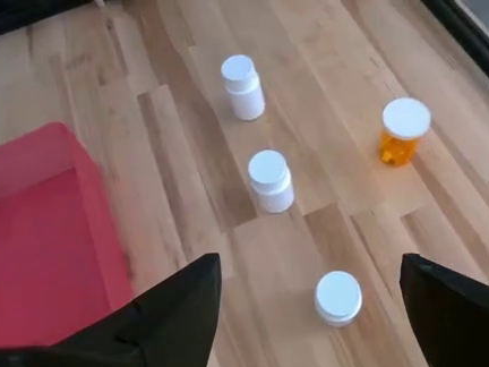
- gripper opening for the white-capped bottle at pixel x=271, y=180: 1.5 inches
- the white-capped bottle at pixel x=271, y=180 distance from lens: 13.2 inches
